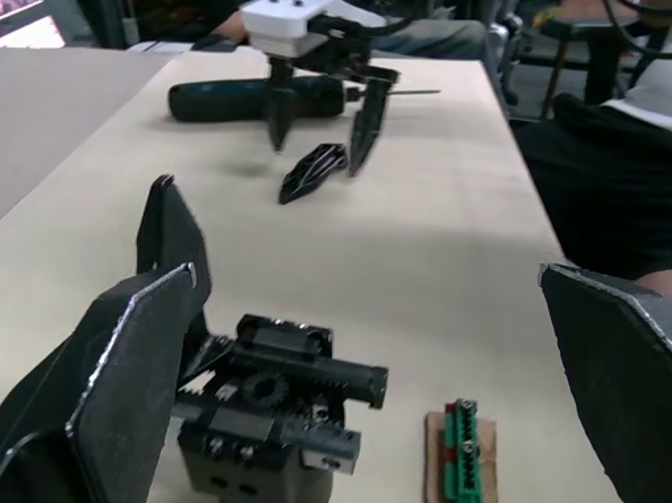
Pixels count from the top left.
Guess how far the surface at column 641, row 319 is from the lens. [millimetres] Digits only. 73
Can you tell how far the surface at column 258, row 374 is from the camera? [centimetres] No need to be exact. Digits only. 18
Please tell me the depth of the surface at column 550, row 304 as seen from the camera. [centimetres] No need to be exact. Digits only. 10
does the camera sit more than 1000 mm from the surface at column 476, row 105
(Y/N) N
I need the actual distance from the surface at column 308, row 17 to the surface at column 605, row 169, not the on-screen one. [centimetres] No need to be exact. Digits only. 72
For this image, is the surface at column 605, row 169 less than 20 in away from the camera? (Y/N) N
